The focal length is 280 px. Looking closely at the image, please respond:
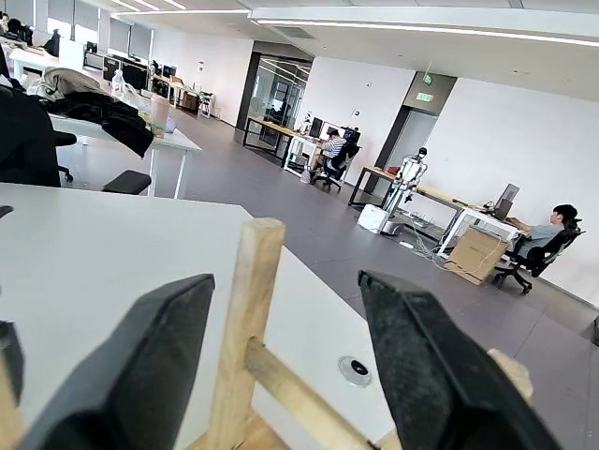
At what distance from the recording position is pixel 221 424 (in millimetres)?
189

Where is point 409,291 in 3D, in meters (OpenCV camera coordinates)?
(0.030, 0.011, 0.074)

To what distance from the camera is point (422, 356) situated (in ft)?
0.204

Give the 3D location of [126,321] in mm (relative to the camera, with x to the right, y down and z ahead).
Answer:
(-40, 17, 67)

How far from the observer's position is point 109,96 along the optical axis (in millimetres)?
1175

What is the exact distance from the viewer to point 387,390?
0.076 metres

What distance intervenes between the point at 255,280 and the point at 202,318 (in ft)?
0.197

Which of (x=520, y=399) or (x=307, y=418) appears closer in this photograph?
(x=520, y=399)

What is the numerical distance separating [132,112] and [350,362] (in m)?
1.348

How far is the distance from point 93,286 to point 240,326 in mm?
359

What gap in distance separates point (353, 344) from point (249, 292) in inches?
13.87

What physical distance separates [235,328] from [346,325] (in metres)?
0.369

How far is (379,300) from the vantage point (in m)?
0.085

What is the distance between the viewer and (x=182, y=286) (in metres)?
0.083

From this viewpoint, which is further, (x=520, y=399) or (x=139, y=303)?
(x=139, y=303)

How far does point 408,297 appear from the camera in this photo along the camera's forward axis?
2.83 inches

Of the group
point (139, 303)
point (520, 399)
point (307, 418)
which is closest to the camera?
point (520, 399)

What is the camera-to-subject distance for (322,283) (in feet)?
1.962

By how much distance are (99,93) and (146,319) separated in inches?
58.36

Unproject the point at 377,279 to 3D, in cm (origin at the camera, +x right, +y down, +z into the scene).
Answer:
(2.6, 0.9, 8.8)

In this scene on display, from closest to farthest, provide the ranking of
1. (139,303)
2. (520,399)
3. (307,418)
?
1. (520,399)
2. (139,303)
3. (307,418)

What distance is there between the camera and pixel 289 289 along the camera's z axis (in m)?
0.546
